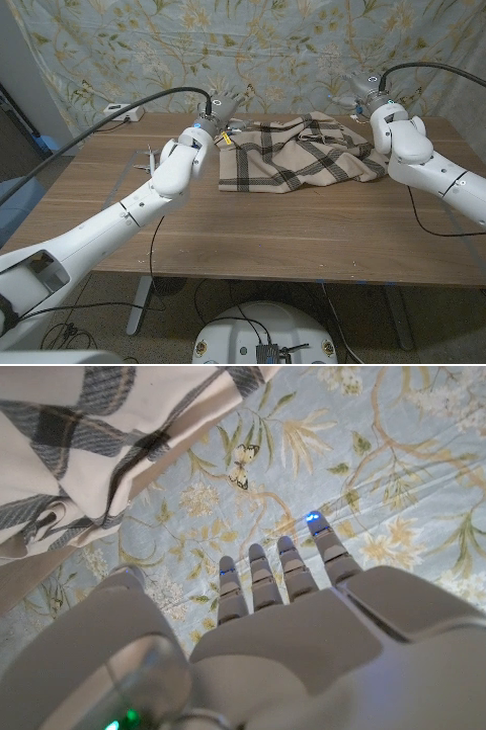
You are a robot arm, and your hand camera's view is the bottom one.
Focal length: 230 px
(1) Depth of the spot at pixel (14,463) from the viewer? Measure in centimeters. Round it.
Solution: Depth: 25 cm.
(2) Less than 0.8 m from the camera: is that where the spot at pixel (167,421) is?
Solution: Yes.
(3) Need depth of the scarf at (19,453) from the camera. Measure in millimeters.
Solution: It's 244 mm away.
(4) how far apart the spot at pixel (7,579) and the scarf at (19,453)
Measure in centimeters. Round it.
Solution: I get 44 cm.
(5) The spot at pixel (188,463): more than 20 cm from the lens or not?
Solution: Yes.
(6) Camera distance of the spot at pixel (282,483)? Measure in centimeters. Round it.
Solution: Around 47 cm.
